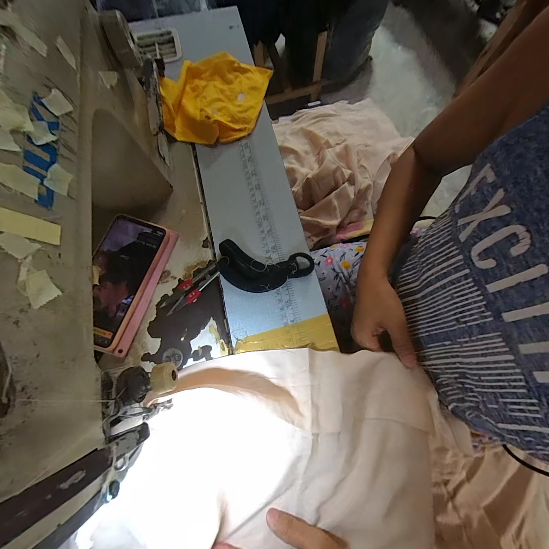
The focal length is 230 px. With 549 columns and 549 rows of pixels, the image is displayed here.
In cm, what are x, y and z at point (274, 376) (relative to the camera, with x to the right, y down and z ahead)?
(0.0, 11.8, 27.0)

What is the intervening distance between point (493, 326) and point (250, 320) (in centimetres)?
23.6

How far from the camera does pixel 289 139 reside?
57.3 centimetres

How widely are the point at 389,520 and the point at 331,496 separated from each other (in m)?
0.06

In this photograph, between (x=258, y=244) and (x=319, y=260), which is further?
(x=319, y=260)

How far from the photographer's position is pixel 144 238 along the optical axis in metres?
0.31

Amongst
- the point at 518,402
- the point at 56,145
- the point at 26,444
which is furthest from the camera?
the point at 518,402

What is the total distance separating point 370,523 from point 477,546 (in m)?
0.30

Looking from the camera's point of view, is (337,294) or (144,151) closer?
(144,151)

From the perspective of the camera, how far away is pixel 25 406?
0.10 meters

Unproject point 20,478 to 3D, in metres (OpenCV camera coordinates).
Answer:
(-0.099, 0.080, 0.091)

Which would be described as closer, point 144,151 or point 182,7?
point 144,151

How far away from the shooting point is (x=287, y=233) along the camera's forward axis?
32.4 centimetres

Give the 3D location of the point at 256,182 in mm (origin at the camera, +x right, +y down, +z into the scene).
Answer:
(-27, -135, 344)

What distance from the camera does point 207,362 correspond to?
27.9 cm

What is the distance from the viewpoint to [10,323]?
102 mm

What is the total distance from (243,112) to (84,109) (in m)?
0.25

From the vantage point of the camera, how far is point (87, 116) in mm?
180

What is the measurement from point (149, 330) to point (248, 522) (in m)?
0.23

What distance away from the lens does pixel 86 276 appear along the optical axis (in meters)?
0.14

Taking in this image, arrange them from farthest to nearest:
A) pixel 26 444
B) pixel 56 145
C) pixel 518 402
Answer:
pixel 518 402 → pixel 56 145 → pixel 26 444

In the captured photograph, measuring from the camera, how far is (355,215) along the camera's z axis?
0.54 meters

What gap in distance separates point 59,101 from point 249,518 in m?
0.39
